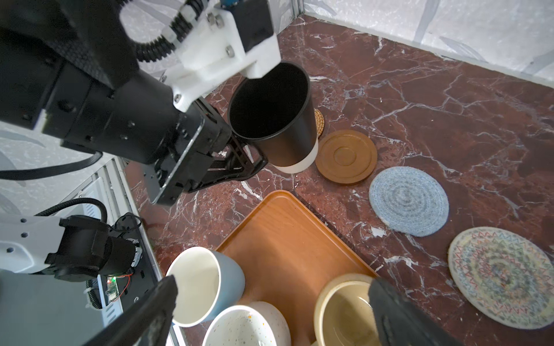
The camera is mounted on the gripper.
**Question:** Move the jaws to point at the cream-yellow cup located at (345,312): how far each way?
A) right 11 cm; down 19 cm
B) right 11 cm; up 19 cm
C) left 11 cm; up 19 cm
D) left 11 cm; down 19 cm
**Answer:** A) right 11 cm; down 19 cm

**Question:** does the brown coaster located at (346,156) fall within 60 cm of gripper tips
A) No
B) Yes
**Answer:** B) Yes

**Question:** How far from the tips of my gripper is the tray located at (279,240)?
A) 25 cm
B) 13 cm
**Answer:** A) 25 cm

**Question:** Would the hand remain short of the cream-yellow cup located at (345,312) following a 4.7 cm forward move along its axis?
A) Yes
B) No
**Answer:** A) Yes

